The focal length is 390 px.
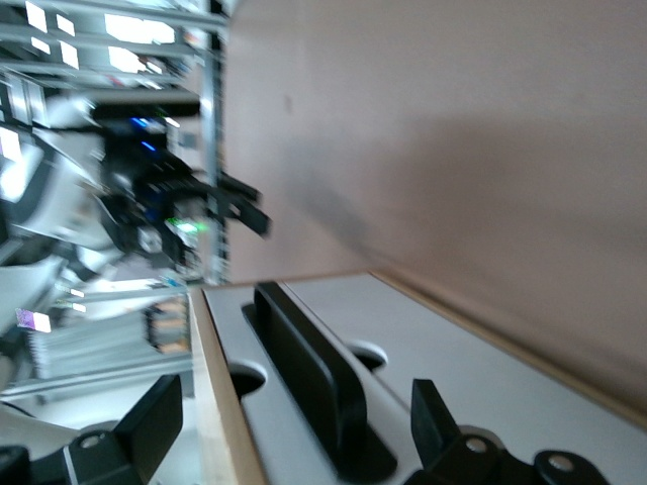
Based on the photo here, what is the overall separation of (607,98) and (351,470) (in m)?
0.210

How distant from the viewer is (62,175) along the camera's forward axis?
1.219 ft

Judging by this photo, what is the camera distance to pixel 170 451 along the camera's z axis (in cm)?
60.6

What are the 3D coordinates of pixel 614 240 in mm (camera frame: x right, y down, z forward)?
(143, -2, 193)

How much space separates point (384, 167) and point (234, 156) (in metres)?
0.844

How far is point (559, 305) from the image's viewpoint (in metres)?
0.223

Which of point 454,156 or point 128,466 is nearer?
point 128,466

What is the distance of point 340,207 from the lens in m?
0.497

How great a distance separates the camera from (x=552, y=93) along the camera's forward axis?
219mm

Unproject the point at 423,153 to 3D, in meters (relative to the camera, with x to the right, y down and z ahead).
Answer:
(0.082, -0.077, 0.332)

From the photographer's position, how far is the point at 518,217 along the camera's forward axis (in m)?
0.245

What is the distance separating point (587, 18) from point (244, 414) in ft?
0.857

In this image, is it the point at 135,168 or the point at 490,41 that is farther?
the point at 135,168

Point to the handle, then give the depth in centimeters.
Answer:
[313,379], 18.8 centimeters

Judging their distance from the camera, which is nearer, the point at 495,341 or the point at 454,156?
the point at 495,341

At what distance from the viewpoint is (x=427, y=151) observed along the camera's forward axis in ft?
1.070

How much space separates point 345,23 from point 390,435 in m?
0.444

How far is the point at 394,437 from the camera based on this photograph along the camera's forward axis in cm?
16.8
